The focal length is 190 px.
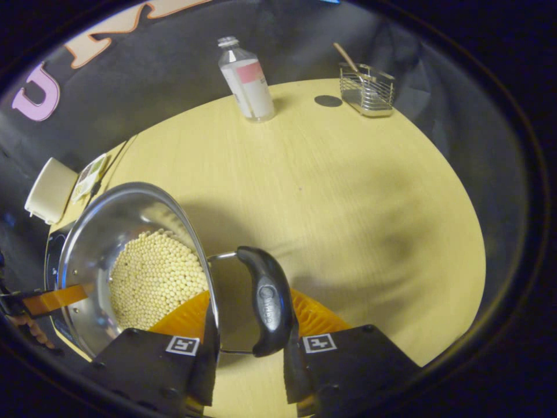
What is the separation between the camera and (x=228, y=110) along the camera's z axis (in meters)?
0.340

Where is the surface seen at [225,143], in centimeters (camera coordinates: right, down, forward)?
(-8.5, -12.7, 28.7)

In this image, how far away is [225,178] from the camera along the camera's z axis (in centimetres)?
25.1

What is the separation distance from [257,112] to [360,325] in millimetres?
371

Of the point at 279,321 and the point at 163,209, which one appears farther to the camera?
the point at 163,209

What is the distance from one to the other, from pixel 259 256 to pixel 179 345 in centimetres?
7.6

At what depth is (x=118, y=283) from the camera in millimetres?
161

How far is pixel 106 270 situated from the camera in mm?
167

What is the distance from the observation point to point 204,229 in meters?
0.218

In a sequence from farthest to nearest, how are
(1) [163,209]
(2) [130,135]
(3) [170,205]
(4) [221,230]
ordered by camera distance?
(2) [130,135] > (4) [221,230] > (1) [163,209] > (3) [170,205]

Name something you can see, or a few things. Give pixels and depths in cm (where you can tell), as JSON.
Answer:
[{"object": "wire basket", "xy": [366, 90]}, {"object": "bottle", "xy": [246, 81], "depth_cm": 21.6}]

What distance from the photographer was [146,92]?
0.907 feet

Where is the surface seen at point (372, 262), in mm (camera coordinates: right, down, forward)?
(104, 63, 177)

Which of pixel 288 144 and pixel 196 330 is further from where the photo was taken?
pixel 288 144

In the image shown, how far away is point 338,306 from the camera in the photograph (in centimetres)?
16.0

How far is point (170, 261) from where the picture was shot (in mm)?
171

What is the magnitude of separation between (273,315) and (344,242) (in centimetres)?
12.9

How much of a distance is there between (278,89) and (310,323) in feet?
1.569
